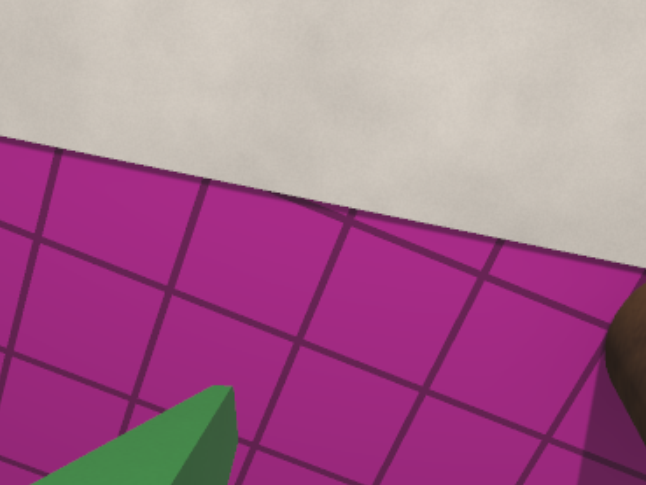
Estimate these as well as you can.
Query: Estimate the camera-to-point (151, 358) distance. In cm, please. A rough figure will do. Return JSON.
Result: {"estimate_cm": 25}
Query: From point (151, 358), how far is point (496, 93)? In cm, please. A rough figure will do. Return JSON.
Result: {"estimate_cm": 15}
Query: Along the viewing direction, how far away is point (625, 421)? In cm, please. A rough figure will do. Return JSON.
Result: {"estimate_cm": 23}
